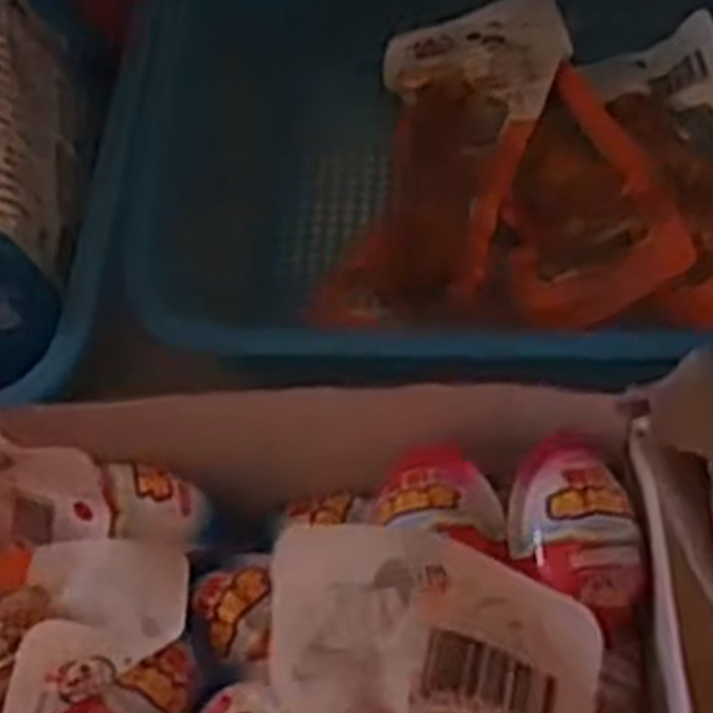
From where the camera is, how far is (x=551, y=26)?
0.652 m

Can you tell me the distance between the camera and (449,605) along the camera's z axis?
0.971 ft

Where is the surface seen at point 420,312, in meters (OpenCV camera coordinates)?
(0.027, -0.018, 0.585)

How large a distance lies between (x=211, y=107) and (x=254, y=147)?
0.090 feet

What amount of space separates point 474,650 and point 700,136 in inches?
15.01

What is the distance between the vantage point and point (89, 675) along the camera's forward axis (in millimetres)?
418

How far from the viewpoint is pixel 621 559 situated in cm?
44.9

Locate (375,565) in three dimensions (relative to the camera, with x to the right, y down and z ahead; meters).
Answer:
(0.004, 0.044, 0.290)

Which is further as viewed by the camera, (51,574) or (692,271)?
(692,271)

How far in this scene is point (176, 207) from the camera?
0.571m

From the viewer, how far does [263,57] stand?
62.5 cm

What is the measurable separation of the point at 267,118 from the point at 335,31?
2.38 inches

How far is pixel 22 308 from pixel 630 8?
0.316 metres

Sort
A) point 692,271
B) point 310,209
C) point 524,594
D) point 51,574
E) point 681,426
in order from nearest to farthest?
point 524,594 < point 681,426 < point 51,574 < point 692,271 < point 310,209

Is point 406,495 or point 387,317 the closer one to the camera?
point 406,495

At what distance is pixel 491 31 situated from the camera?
25.58 inches

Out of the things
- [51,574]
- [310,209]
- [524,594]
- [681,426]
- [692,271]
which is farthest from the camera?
[310,209]

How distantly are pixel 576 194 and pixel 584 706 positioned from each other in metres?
0.337

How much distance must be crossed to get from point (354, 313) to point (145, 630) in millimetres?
196

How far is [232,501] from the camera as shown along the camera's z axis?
51.3 centimetres

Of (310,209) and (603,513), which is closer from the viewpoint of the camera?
(603,513)

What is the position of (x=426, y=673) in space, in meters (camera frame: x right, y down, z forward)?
(0.015, 0.070, 0.301)

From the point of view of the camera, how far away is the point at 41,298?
52.9 cm
